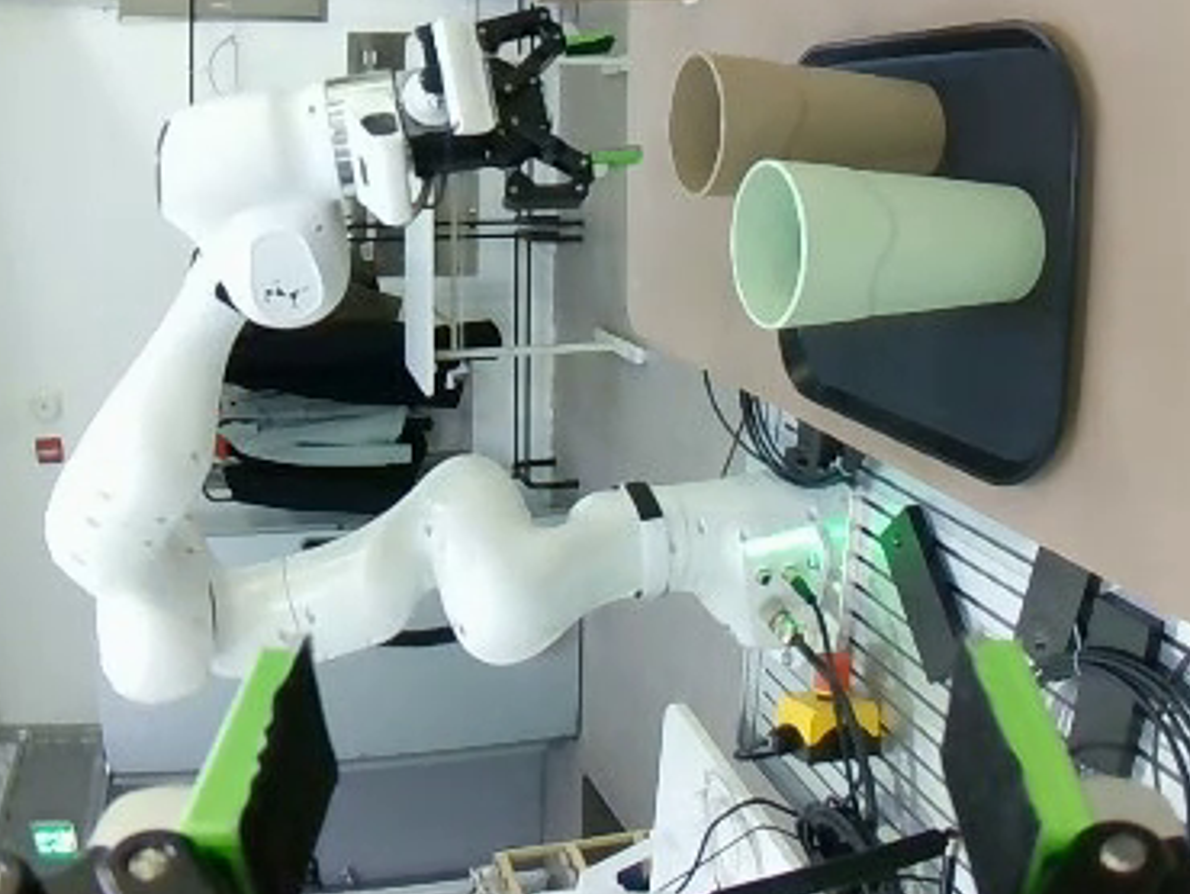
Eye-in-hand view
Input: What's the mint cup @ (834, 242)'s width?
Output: Roughly 2.8 in.
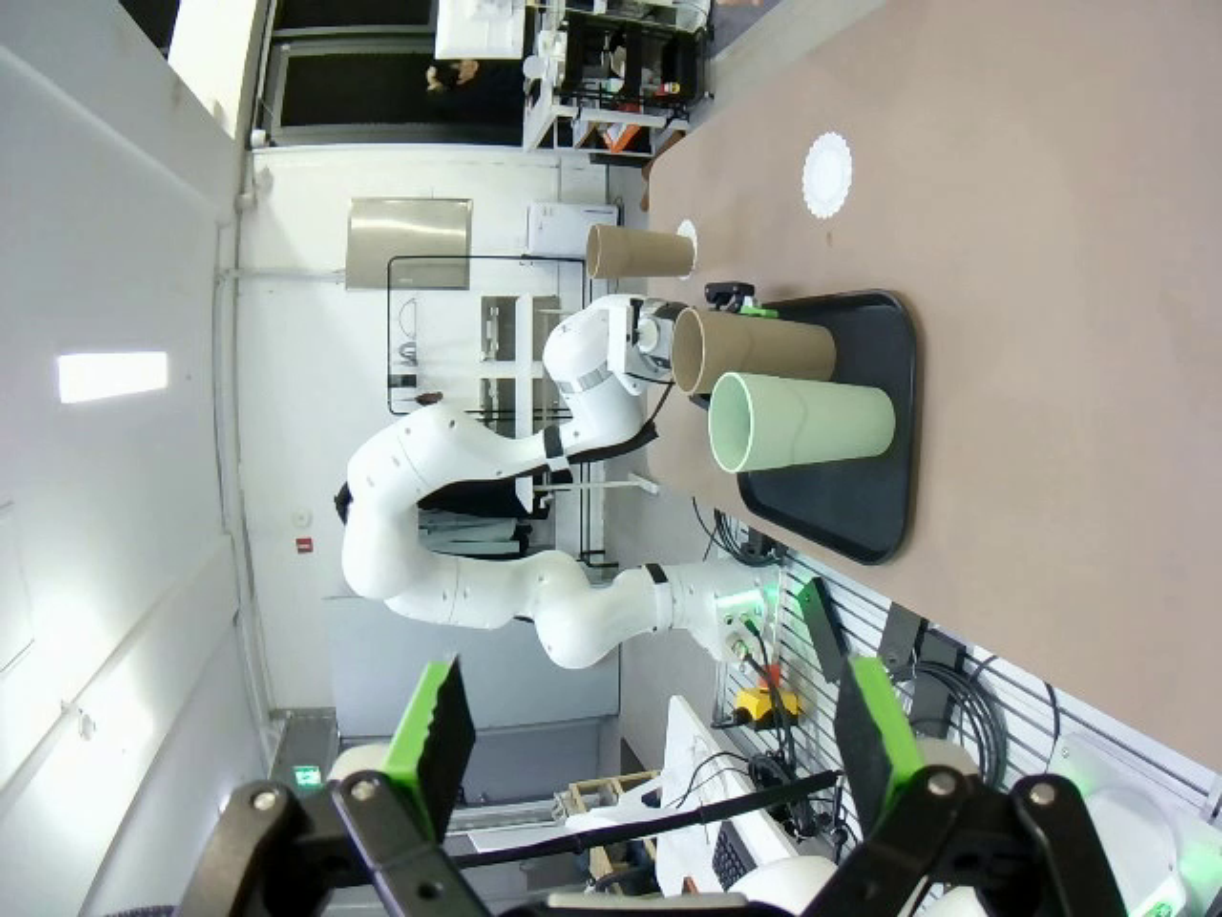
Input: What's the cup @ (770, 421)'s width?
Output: Roughly 2.8 in.
